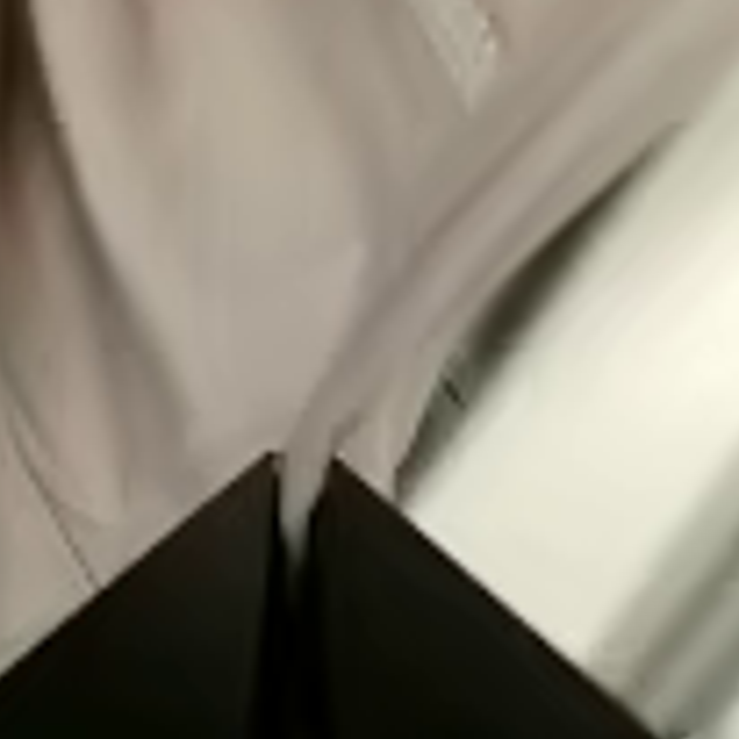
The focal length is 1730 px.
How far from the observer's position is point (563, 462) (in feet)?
1.289

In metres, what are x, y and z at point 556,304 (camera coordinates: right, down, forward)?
(0.040, -0.014, 0.374)

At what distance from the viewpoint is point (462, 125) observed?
1.116ft

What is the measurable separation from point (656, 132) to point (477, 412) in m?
0.072

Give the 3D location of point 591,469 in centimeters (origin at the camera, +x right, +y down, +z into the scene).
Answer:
(5.0, 2.3, 39.8)

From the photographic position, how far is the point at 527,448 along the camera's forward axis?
388 millimetres

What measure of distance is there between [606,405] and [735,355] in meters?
0.031

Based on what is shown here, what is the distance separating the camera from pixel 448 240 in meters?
0.351

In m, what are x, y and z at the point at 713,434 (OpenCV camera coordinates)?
(0.078, 0.015, 0.401)

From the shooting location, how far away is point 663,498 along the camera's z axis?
15.99 inches

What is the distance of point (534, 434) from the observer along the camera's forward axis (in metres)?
0.386

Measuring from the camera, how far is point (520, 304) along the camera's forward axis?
1.219 feet

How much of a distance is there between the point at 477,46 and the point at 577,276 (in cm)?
6.1

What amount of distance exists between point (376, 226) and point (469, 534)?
85mm

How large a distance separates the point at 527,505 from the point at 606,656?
0.048 meters

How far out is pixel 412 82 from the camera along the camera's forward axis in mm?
335

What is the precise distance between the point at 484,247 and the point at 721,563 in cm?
11.3

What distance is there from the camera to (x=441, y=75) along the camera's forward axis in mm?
336
